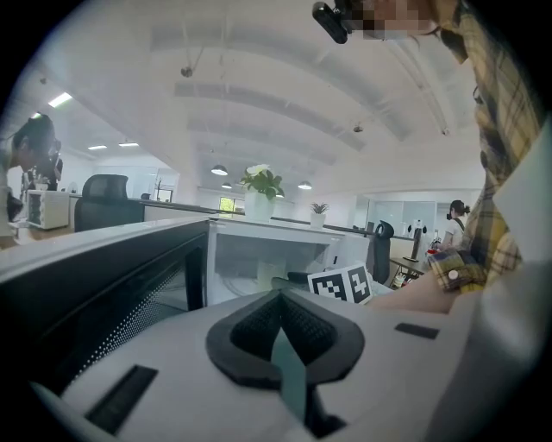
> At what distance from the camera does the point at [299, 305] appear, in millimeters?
78 millimeters
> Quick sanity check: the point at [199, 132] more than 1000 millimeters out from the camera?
Yes
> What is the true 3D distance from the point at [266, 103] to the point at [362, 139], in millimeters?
2622 millimeters
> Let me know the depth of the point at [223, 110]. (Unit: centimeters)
256.2 centimeters
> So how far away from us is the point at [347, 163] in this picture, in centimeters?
391.1 centimeters
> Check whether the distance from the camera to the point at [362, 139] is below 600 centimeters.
Yes
